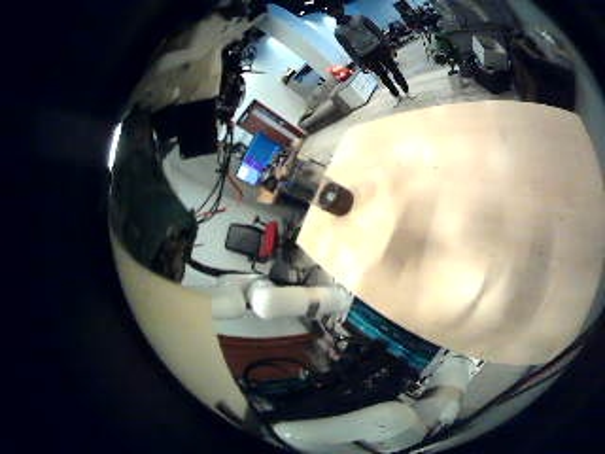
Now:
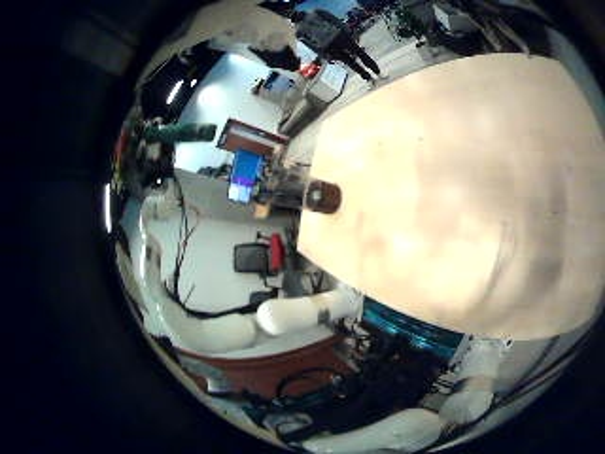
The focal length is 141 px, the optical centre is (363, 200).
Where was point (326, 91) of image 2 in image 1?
[353, 97]
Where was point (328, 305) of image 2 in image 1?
[319, 299]
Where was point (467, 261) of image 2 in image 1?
[455, 282]
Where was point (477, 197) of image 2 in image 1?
[474, 228]
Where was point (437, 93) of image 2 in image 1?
[459, 129]
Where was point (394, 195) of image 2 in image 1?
[402, 212]
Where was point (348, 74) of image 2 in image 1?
[378, 86]
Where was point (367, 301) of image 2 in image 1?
[356, 303]
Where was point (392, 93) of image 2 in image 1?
[417, 119]
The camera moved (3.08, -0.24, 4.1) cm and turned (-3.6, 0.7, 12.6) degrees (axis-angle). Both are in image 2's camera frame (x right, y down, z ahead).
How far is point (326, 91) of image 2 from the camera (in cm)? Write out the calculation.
Match in image 1: (353, 97)
Lens distortion: too large to triangulate
Depth ~ 220.7 cm
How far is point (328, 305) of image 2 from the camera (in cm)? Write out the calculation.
Match in image 1: (319, 299)
Lens distortion: too large to triangulate
Depth ~ 35.6 cm
